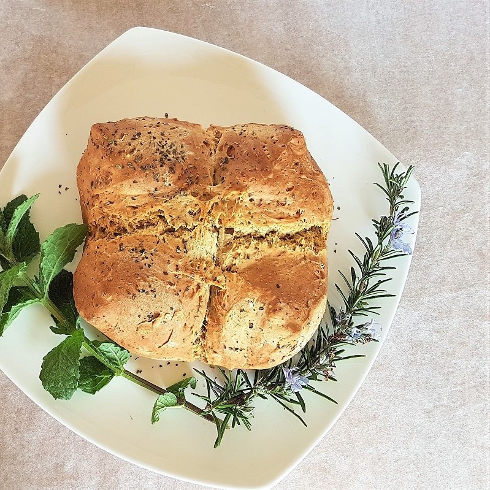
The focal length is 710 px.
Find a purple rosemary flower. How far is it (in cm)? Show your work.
Pixel: (399, 234)
Edges: (395, 211), (403, 252)
Span in pixels = sqrt((403 - 395)**2 + (252 - 211)**2) = 42 px
True span ~ 2.5 cm
Distance from the camera = focal length * true span / span in pixels = 710 * 2.5 / 42 = 42.3 cm
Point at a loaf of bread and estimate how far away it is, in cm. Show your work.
Pixel: (203, 240)
Edges: (80, 161), (321, 317)
Span in pixels = sqrt((321 - 80)**2 + (317 - 161)**2) = 287 px
True span ~ 16.1 cm
Distance from the camera = focal length * true span / span in pixels = 710 * 16.1 / 287 = 39.8 cm
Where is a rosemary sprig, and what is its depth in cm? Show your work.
Pixel: (330, 335)
Edges: (217, 446), (411, 168)
Span in pixels = sqrt((411 - 217)**2 + (446 - 168)**2) = 339 px
True span ~ 20.6 cm
Distance from the camera = focal length * true span / span in pixels = 710 * 20.6 / 339 = 43.1 cm
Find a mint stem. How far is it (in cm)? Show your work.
Pixel: (163, 391)
Edges: (122, 373), (214, 421)
Span in pixels = sqrt((214 - 122)**2 + (421 - 373)**2) = 104 px
True span ~ 6.4 cm
Distance from the camera = focal length * true span / span in pixels = 710 * 6.4 / 104 = 43.7 cm
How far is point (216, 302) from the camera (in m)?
0.396
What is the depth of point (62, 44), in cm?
48.6
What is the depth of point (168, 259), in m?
0.389
